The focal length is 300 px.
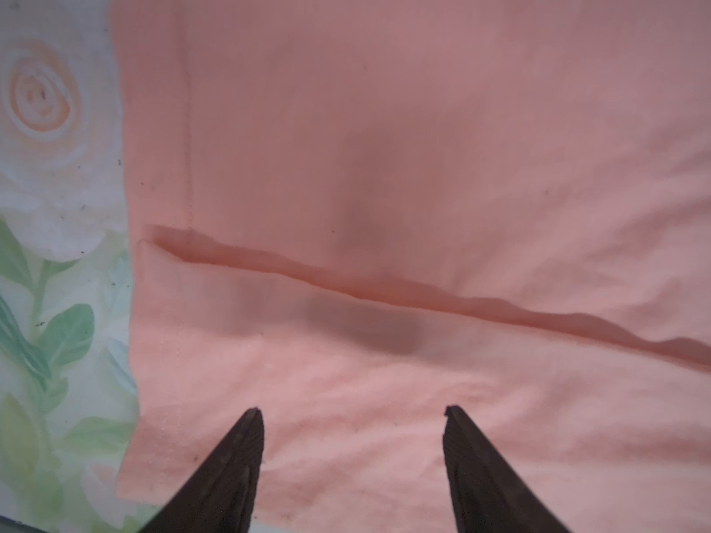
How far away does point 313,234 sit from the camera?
115 mm

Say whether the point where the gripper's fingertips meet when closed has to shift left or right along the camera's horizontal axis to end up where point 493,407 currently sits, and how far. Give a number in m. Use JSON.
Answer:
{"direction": "right", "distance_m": 0.057}

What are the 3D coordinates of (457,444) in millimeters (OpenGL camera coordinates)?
(28, -47, -86)

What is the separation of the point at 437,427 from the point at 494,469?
63mm

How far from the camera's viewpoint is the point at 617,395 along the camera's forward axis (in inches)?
4.44

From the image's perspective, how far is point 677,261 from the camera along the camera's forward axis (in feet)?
0.324

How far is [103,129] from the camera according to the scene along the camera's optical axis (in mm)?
115

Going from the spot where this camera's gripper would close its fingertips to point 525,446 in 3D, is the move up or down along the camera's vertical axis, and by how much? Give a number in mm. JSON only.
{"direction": "down", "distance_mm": 20}

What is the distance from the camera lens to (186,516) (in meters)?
0.060

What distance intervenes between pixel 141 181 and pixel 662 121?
181 mm

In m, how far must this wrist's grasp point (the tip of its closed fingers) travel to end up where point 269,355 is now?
0.051

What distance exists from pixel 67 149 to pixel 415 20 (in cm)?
14.1

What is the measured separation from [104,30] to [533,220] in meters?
0.165

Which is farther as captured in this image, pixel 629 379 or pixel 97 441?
pixel 97 441

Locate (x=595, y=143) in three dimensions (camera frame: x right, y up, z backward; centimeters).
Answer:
(7.6, 3.7, -9.3)

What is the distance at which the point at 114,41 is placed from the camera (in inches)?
4.18

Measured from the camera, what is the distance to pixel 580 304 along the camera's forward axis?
0.350 feet

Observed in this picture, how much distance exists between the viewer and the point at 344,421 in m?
0.134

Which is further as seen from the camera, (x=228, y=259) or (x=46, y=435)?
(x=46, y=435)

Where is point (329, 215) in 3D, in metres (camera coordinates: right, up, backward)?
(-0.010, 0.018, -0.112)

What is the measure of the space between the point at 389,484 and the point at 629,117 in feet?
0.525

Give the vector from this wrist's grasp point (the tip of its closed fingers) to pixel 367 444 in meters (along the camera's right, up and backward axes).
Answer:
(0.006, -0.026, -0.040)

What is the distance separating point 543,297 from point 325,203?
8.5 centimetres

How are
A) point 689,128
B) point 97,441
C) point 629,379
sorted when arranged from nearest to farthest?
1. point 689,128
2. point 629,379
3. point 97,441

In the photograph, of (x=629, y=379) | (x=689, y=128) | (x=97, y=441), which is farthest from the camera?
(x=97, y=441)

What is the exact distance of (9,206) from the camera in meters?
0.130
